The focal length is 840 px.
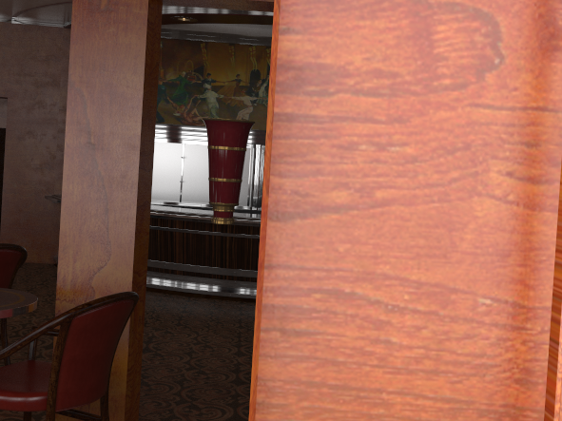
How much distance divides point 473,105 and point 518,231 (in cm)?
21

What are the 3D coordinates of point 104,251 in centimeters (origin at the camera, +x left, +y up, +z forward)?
(79, -18, 384)

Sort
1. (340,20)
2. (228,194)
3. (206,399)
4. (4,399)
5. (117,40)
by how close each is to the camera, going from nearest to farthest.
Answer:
(340,20) < (4,399) < (117,40) < (206,399) < (228,194)

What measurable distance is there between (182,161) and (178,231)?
9.43 ft

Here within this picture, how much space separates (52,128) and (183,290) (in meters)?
3.83

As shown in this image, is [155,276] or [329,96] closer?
[329,96]

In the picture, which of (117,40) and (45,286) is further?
(45,286)

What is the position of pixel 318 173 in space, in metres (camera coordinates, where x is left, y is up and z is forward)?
(-0.06, 0.06, 1.30)

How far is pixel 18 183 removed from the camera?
12.9 m

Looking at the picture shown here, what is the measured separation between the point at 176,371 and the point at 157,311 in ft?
14.0

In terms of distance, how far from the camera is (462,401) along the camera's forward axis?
1317 millimetres

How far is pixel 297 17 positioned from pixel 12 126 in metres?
12.3

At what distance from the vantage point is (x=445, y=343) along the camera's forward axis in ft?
4.30

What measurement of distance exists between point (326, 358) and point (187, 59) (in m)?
12.2

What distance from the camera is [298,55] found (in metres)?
1.29

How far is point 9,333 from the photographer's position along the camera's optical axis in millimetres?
6216

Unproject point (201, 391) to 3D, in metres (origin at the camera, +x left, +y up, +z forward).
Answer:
(0.46, -1.04, 4.93)

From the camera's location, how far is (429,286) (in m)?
1.31

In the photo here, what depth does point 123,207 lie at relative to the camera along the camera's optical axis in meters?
3.82

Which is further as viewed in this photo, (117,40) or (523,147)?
(117,40)

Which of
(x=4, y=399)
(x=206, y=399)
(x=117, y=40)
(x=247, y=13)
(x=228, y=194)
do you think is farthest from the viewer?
(x=247, y=13)

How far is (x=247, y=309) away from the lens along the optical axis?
9.96 metres

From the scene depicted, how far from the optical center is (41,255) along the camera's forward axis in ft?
42.6
